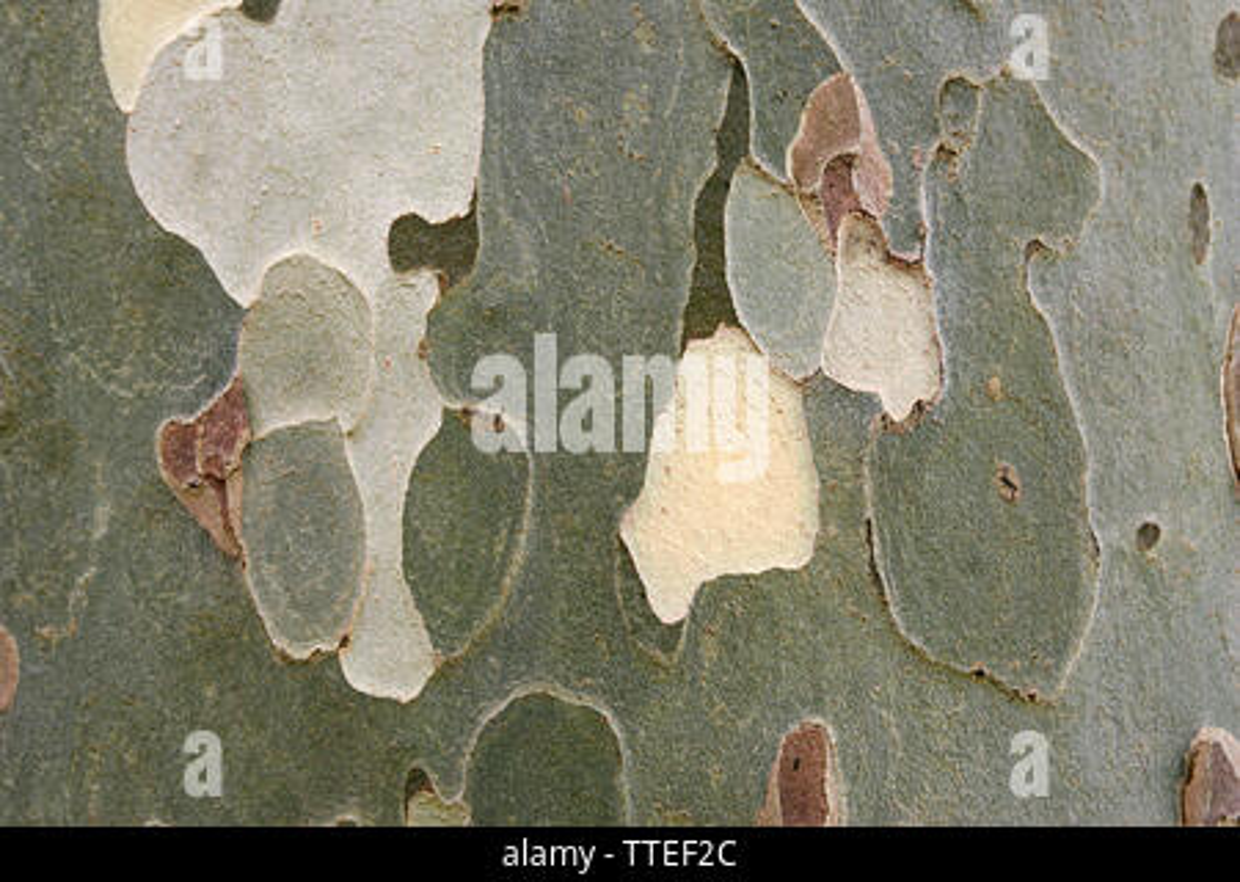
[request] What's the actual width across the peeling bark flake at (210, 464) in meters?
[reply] 0.018 m
